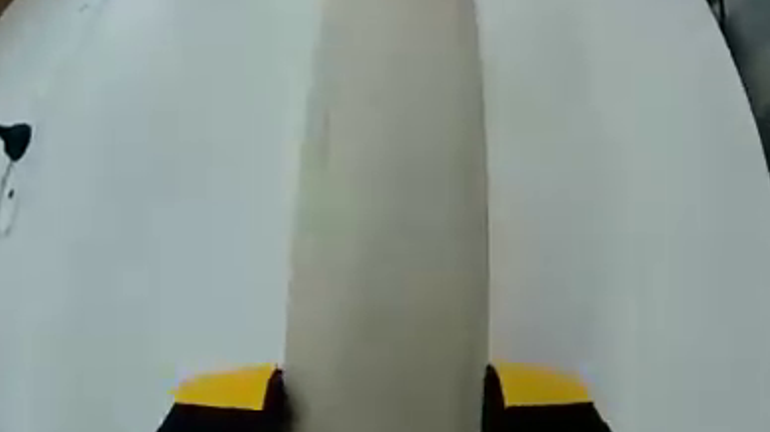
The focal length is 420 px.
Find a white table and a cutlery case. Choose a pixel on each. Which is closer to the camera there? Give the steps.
White table: at (175, 193), depth: about 23.1 cm
Cutlery case: at (387, 252), depth: about 10.3 cm
Compare the depths: 10.3 < 23.1
Closer to the camera: cutlery case
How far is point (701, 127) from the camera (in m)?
0.206
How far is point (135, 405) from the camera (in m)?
0.183
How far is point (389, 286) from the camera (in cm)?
10.0
